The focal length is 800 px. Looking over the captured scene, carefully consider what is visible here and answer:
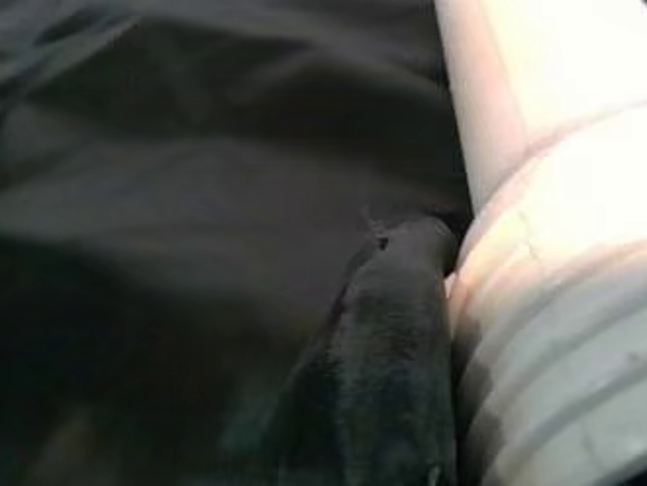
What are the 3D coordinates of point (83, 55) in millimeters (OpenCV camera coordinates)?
(-74, -59, 250)

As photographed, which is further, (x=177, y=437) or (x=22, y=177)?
(x=22, y=177)

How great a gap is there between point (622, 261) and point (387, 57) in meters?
0.147

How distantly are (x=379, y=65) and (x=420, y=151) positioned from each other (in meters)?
0.033

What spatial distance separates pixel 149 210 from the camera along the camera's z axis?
7.25 inches

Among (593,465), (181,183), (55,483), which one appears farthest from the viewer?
(181,183)

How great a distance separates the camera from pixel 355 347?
66mm

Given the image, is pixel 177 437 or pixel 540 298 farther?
pixel 177 437

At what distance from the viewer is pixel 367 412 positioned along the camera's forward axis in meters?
0.060

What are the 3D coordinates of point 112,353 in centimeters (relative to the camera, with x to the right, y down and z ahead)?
(-3.9, 2.0, 15.5)

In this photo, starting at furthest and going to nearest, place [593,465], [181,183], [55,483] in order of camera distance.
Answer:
1. [181,183]
2. [55,483]
3. [593,465]

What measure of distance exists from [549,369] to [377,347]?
1.4 cm

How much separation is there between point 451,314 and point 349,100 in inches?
4.89

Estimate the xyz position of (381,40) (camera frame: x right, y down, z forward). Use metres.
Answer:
(0.016, -0.055, 0.211)

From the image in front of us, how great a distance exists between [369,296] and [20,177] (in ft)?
0.527

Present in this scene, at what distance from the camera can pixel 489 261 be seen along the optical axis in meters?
0.078

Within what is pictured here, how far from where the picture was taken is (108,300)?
16.5 centimetres

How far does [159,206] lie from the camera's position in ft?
0.606

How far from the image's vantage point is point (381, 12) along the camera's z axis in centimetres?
22.4

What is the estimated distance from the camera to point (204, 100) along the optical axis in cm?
21.4

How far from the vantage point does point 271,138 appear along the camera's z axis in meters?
0.196
